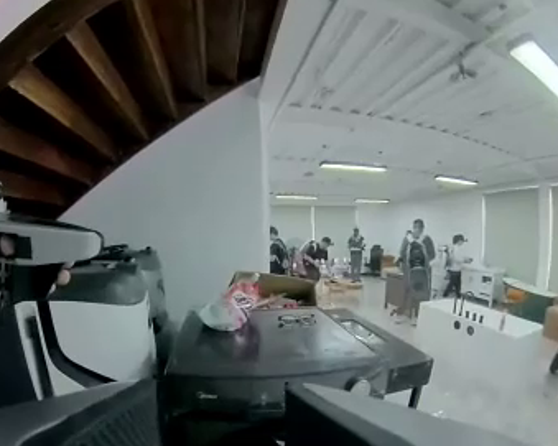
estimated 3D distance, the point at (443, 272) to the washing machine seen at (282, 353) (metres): 5.7
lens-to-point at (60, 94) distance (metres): 0.9
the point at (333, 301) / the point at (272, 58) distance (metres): 4.8
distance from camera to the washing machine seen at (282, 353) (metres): 0.7
